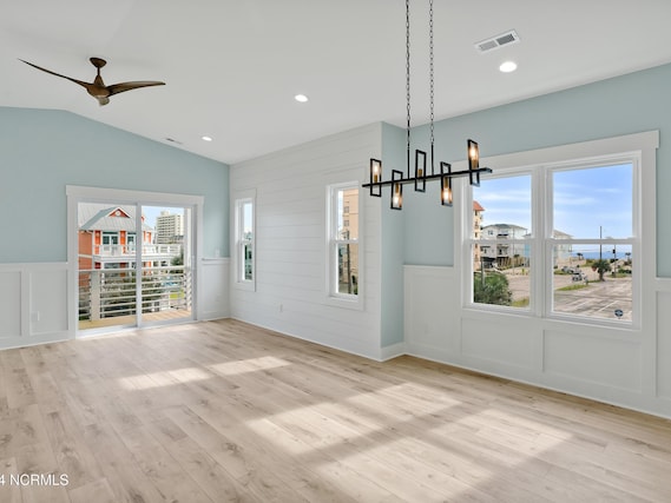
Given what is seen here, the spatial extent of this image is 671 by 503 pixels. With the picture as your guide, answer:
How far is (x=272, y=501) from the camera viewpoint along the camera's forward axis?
2.24m

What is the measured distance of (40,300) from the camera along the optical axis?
229 inches

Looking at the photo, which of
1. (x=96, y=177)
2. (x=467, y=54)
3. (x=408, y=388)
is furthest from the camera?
(x=96, y=177)

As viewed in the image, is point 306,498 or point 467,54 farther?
point 467,54

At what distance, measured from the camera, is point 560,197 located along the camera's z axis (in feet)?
12.9

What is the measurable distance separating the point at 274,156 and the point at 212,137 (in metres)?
0.99

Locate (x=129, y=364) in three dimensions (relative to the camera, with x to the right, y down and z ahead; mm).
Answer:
(-2446, 1341, 4772)

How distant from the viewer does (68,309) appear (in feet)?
19.8

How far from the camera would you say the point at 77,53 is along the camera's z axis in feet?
13.5

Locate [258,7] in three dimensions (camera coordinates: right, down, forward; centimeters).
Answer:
(-60, -190, 312)

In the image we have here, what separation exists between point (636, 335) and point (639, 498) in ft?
5.26

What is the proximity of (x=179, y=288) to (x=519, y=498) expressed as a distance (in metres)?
6.33

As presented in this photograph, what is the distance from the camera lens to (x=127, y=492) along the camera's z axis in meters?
2.32

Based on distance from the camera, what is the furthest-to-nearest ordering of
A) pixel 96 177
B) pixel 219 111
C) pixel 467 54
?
pixel 96 177 → pixel 219 111 → pixel 467 54

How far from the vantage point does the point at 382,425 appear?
124 inches

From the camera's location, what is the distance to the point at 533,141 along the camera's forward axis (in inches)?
158

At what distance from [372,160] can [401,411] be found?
2132 millimetres

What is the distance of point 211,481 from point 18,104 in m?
5.82

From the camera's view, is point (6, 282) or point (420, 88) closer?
point (420, 88)

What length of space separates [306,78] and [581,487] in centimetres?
404

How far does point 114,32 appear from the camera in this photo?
3.71 m

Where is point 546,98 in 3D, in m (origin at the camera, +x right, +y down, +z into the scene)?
(2.07, -1.50, 3.90)
